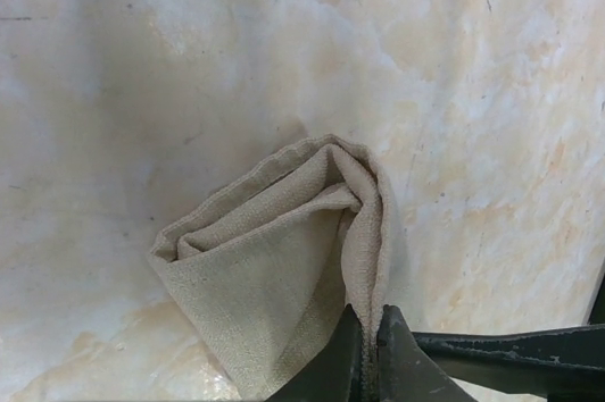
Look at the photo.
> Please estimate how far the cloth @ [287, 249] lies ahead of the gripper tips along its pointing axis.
1.7 centimeters
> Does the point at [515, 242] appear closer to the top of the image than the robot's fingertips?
yes
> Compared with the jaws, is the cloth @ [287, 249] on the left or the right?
left
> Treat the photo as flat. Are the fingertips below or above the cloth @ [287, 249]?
below
